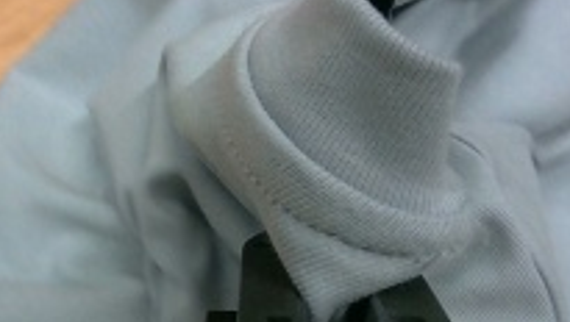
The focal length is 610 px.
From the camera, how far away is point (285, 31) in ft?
0.29

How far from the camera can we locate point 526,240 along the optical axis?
107 millimetres

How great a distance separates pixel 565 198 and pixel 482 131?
0.04 meters

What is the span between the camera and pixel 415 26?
6.89 inches

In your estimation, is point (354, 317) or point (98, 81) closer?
point (354, 317)

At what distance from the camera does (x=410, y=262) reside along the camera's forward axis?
8.9 cm

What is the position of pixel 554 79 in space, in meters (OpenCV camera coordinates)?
(0.065, -0.019, 0.152)

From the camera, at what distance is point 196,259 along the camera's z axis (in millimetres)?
116

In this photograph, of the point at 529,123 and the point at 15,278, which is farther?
the point at 529,123

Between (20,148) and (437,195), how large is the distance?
11.1 centimetres

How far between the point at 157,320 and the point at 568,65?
11.6 cm

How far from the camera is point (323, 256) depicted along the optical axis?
8.6 cm

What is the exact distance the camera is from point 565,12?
0.16m

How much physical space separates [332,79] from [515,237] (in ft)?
0.15

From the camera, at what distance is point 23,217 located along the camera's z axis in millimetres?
135

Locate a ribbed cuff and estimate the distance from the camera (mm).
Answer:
(362, 145), 85 mm

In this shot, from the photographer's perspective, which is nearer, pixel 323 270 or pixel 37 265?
pixel 323 270

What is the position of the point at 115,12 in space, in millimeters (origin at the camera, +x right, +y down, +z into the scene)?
(-49, -43, 179)
